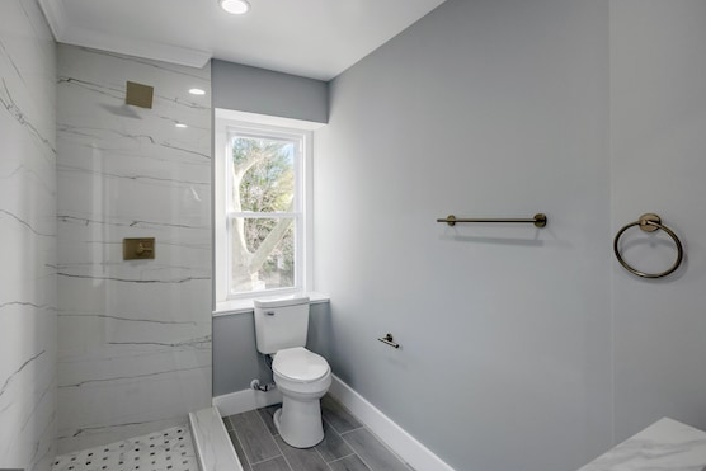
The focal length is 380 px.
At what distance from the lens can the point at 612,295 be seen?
48.5 inches

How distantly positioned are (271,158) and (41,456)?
2231 millimetres

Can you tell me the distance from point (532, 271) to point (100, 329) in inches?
91.3

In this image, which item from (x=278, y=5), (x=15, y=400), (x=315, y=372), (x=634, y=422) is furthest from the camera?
(x=315, y=372)

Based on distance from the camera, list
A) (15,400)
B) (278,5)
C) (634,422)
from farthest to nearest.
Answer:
(278,5)
(15,400)
(634,422)

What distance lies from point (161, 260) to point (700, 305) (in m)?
2.50

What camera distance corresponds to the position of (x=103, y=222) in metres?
2.18

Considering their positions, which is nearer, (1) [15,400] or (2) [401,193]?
(1) [15,400]

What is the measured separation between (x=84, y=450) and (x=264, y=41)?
260 cm

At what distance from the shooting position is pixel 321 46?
229 centimetres

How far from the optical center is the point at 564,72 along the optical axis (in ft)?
4.47

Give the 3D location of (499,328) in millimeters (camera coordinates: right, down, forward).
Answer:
(617, 390, 1624)

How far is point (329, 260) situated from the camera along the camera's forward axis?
2.91 meters

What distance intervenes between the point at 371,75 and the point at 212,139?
1123mm

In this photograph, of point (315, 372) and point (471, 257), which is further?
point (315, 372)

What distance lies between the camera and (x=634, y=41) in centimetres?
114

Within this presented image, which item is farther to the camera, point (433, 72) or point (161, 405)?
point (161, 405)

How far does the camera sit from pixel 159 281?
2339 millimetres

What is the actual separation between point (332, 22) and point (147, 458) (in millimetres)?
2595

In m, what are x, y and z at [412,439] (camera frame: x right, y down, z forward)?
(0.32, 1.11, 2.10)

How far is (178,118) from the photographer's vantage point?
93.1 inches

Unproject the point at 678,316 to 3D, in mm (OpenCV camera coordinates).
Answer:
(903, 224, 1082)

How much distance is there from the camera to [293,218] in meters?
3.11
